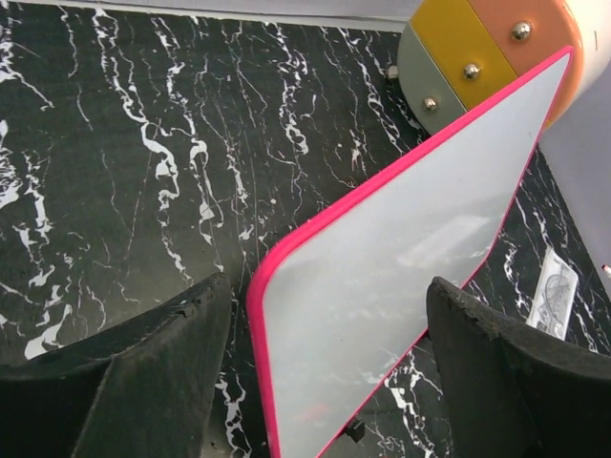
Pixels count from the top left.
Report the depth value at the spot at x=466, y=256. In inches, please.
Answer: ~18.1 inches
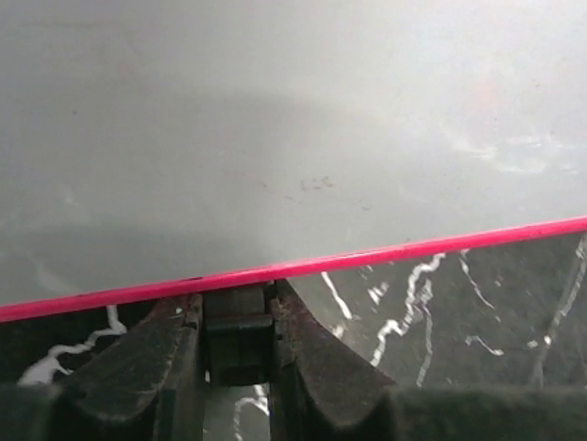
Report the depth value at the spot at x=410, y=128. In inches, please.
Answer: ~6.0 inches
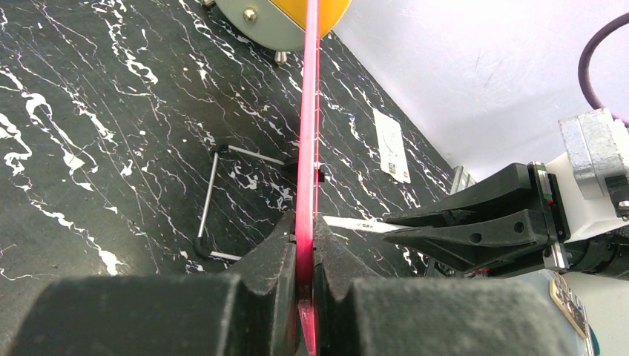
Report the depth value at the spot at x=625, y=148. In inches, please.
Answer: ~6.7 inches
